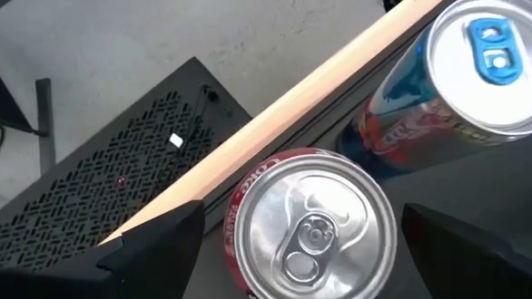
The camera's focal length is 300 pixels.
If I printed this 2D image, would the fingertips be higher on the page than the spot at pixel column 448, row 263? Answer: Yep.
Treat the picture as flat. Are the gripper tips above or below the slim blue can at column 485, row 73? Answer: Below.
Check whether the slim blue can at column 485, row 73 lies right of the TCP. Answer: Yep.
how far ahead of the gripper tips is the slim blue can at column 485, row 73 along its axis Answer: 0.6 centimetres.
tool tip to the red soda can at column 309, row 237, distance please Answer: 1.2 centimetres.
